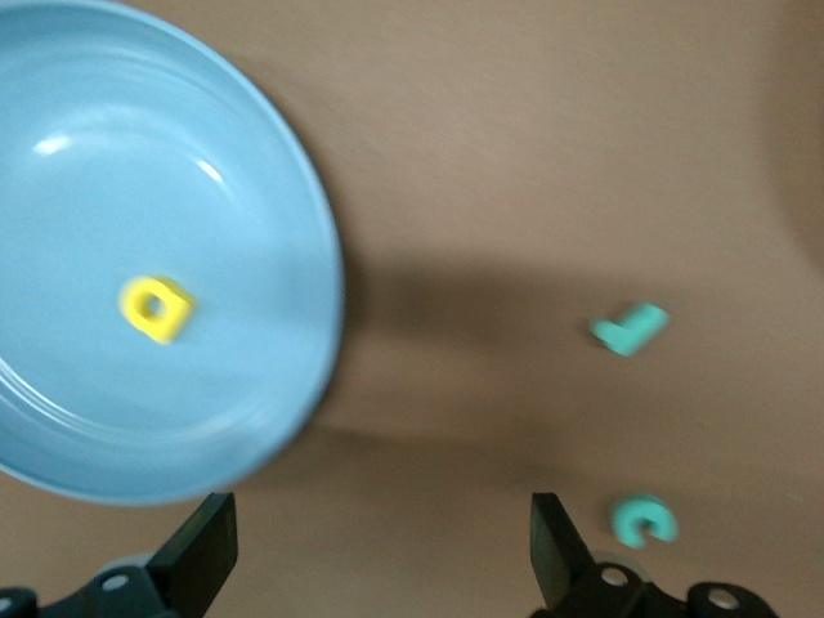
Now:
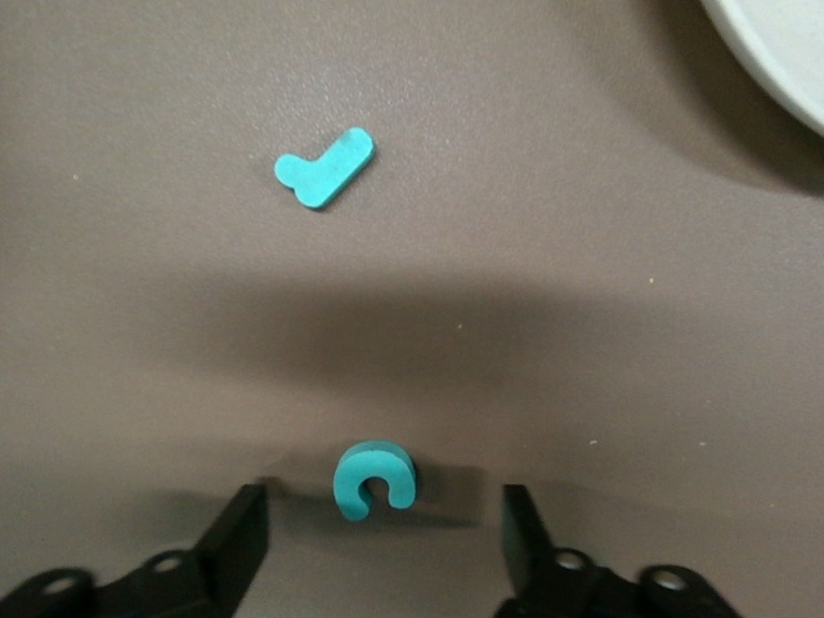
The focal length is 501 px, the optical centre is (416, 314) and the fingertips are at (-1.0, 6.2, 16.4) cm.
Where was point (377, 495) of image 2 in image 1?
[648, 530]
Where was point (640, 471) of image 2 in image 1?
out of view
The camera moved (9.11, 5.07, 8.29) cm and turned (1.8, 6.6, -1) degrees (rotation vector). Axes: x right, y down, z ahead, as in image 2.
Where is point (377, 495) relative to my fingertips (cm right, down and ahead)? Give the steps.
Same point in image 1: (648, 530)
Lens distortion: small
With the camera's turn undone = (648, 530) rotated by (-1.8, -6.6, 1) degrees = (580, 542)
Disparity in x = 580 − 377 = 203 px
Pixels from centre = 580 − 416 = 164 px
Depth = (focal length × move right − pixels from centre × move ahead) / disparity = (501 × 9.11 − 164 × 8.29) / 203 = (4564.11 − 1359.56) / 203 = 3204.55 / 203 = 15.8 cm
Right of the camera = (x − centre x) × depth / focal length = (377 − 416) × 15.8 / 501 = -1.2 cm
Down from the camera = (y − centre y) × depth / focal length = (495 − 314) × 15.8 / 501 = 5.7 cm
Offset = (right, down, depth) − fingertips = (-1.2, 5.7, 15.8) − (-1.0, 6.2, 16.4) = (-0.2, -0.5, -0.6) cm
Is that point where the fingertips would close? yes
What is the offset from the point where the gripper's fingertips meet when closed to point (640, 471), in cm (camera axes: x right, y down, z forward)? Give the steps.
Same point in image 1: out of view, so can't triangulate
Depth by eye ≈ 16.0 cm
Right of the camera = (x − centre x) × depth / focal length = (640 − 416) × 16.0 / 501 = 7.2 cm
Down from the camera = (y − centre y) × depth / focal length = (471 − 314) × 16.0 / 501 = 5.0 cm
Offset = (right, down, depth) − fingertips = (7.2, 5.0, 16.0) − (-1.0, 6.2, 16.4) = (8.2, -1.2, -0.4) cm
Is that point where the fingertips would close? no
